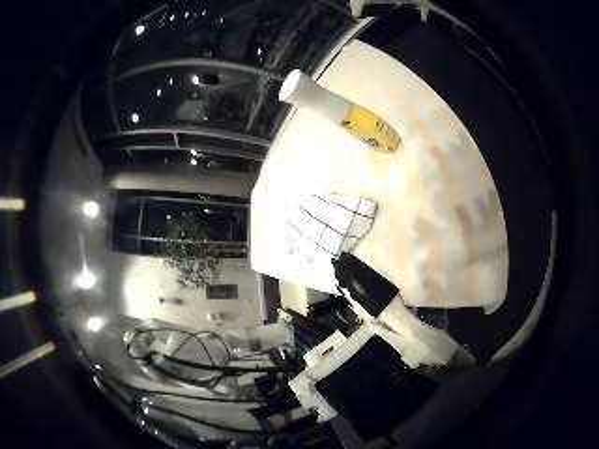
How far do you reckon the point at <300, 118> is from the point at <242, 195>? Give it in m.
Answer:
2.5 metres
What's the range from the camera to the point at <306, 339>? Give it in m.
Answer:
0.4 metres
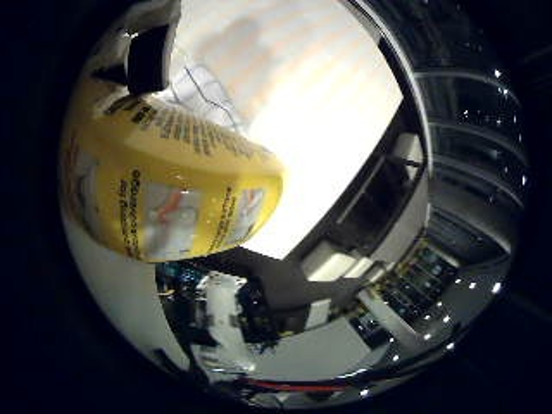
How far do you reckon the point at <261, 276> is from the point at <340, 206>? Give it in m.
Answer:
1.3 metres
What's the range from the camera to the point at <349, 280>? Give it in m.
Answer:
2.3 metres
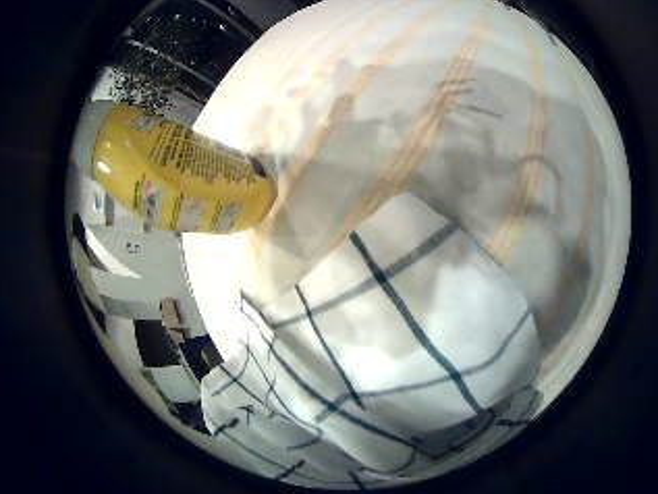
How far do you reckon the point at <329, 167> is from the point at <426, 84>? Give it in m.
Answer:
0.1 metres
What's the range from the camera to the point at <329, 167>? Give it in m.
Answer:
0.1 metres
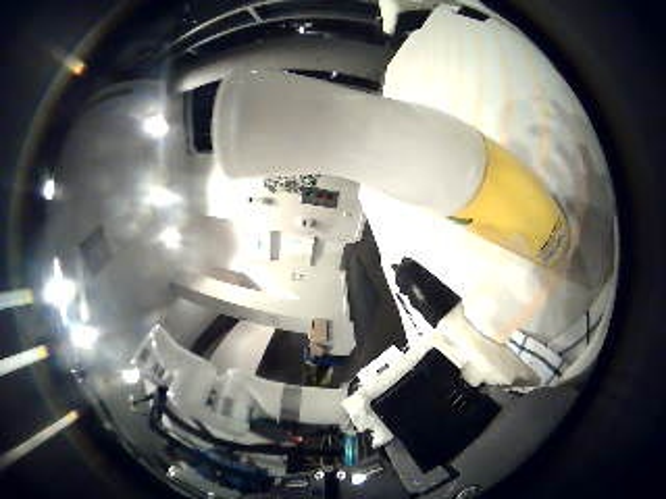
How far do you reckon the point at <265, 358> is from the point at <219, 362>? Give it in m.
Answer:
1.1 metres
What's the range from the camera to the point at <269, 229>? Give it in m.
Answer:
3.2 metres
